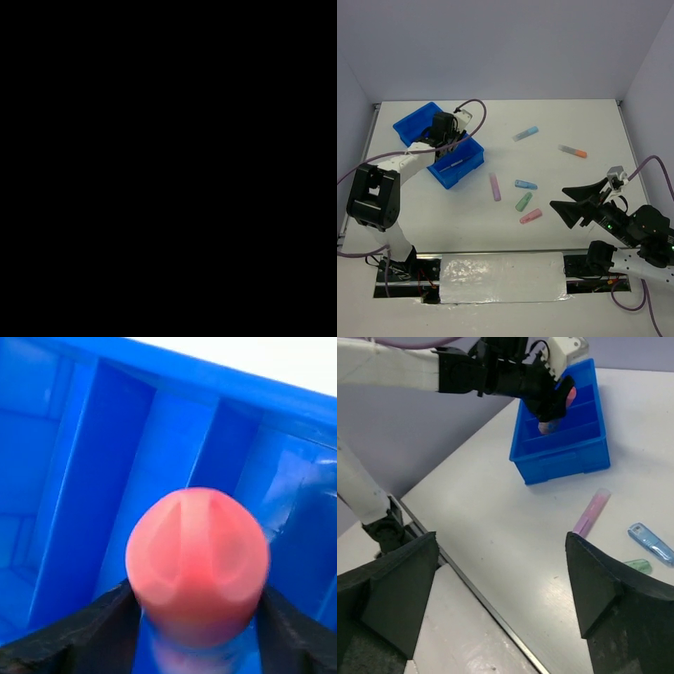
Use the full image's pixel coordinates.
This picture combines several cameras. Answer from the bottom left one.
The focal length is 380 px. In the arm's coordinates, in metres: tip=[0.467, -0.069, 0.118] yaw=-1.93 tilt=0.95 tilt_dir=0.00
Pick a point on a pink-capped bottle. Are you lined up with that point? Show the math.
Pink-capped bottle: pixel (197, 559)
Spot straight below the gripper: (268, 573)
Offset right in the image ≈ 0.021 m, ignoring height (the point only appears left of the landing spot because of the viewpoint)
Offset up in the image ≈ 0.014 m
Image right, in the arm's axes = (cos(yaw), sin(yaw)) = (cos(-1.93), sin(-1.93)) = (-0.352, -0.936)
Image up, in the arm's axes = (-sin(yaw), cos(yaw)) = (0.936, -0.352)
Move = offset right × image right + offset up × image up = 0.021 × (-0.352, -0.936) + 0.014 × (0.936, -0.352) = (0.006, -0.025) m
Target = tip + move = (0.467, -0.069) + (0.006, -0.025) = (0.473, -0.094) m
Distance to move = √(0.006² + (-0.025)²) = 0.026 m
Lined up (within 0.02 m)? 0.026 ≥ 0.02, so no
